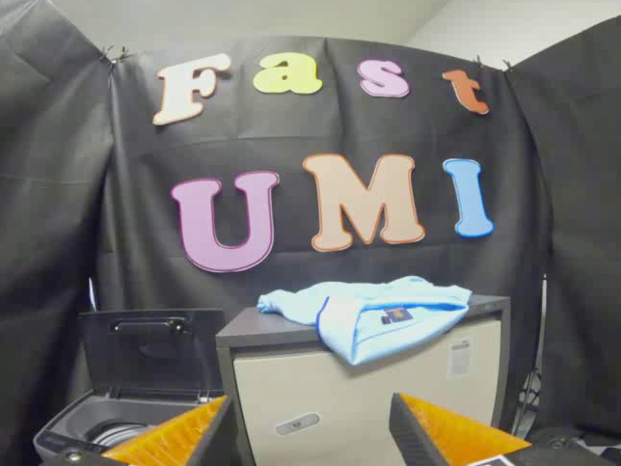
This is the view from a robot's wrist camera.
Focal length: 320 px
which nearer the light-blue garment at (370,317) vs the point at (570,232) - The light-blue garment at (370,317)
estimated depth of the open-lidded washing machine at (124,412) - 47.9 cm
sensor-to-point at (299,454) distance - 29.9 cm
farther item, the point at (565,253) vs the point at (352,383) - The point at (565,253)
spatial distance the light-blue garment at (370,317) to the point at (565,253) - 104.3 cm
